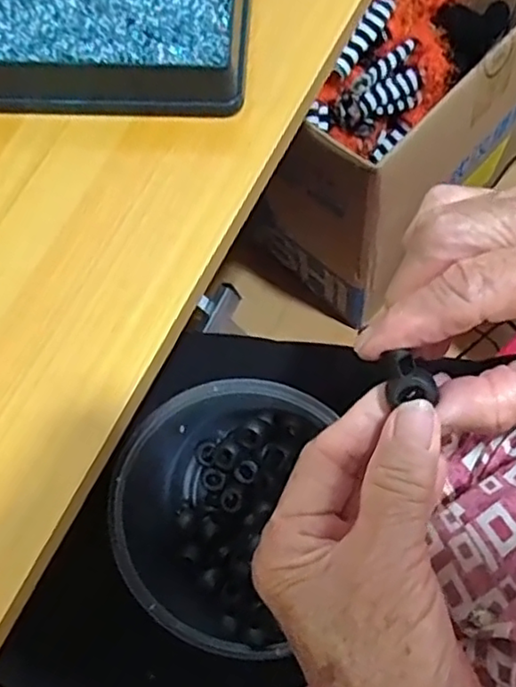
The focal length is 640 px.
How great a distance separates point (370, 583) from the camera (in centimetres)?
18.4

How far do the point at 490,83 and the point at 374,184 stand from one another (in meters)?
0.149

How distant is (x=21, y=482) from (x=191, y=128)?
0.204 metres

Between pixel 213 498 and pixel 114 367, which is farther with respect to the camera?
pixel 213 498

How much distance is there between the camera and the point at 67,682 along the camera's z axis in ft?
1.157

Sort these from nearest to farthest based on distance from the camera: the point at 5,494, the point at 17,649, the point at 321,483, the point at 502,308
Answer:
the point at 502,308
the point at 321,483
the point at 5,494
the point at 17,649

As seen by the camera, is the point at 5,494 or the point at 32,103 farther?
the point at 32,103

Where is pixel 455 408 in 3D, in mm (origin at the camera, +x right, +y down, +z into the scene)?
(68, 22, 210)

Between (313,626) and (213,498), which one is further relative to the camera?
(213,498)

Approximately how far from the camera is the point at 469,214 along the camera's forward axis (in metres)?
0.203

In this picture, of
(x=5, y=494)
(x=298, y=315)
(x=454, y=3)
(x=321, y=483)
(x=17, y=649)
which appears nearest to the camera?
(x=321, y=483)

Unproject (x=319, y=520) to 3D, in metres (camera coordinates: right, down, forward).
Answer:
(0.022, 0.062, 0.215)

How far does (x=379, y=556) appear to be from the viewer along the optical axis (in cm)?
18.7

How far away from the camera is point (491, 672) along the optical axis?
233 mm

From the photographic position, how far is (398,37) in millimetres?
724

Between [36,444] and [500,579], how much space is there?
221 millimetres

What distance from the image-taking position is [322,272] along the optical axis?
0.794 metres

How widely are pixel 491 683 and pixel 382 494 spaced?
10.5cm

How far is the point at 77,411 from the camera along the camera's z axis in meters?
0.315

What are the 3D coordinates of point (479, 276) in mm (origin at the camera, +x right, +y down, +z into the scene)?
(68, -20, 194)

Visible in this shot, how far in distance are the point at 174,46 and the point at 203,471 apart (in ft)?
0.758

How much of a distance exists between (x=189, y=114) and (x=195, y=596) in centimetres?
26.2

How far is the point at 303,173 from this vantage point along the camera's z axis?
2.090ft
